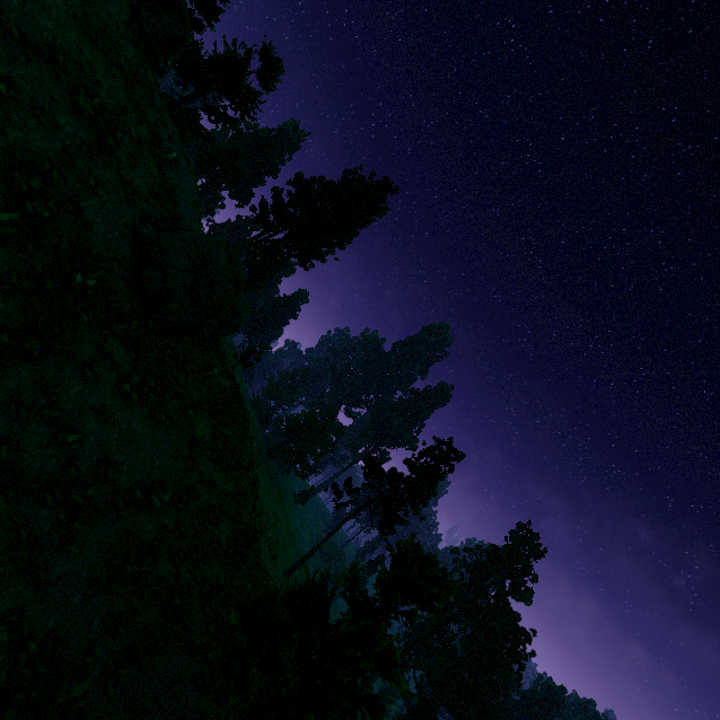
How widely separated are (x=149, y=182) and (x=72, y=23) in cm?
417

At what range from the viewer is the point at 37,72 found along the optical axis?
8704mm

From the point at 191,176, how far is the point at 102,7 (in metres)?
7.46

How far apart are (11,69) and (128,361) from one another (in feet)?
23.3

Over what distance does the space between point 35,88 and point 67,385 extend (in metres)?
7.18

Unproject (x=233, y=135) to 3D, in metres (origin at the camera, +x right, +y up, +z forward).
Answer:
(-24.22, 42.36, 68.34)

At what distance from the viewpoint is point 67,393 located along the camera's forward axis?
857 centimetres

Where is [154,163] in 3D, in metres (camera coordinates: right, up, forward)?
(-7.58, 7.21, 13.22)

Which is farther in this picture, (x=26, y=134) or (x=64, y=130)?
(x=64, y=130)

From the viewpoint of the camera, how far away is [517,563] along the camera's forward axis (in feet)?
205

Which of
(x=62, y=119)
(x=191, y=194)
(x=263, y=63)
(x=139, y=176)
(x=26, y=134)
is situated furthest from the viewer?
(x=263, y=63)

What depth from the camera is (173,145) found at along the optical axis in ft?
54.8

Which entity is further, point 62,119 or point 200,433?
point 200,433

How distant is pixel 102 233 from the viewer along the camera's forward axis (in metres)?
10.6

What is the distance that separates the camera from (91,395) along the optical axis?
9.17m

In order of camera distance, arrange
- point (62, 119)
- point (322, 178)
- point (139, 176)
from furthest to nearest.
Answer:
point (322, 178)
point (139, 176)
point (62, 119)

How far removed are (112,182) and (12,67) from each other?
305 cm

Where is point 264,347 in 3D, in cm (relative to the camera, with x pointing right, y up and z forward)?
(-803, 106, 3007)

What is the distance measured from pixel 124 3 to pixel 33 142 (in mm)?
7237

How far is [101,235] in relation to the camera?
10.5 metres

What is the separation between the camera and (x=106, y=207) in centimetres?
1069

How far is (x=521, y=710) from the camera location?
79.8 metres

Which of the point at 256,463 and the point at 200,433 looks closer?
the point at 200,433
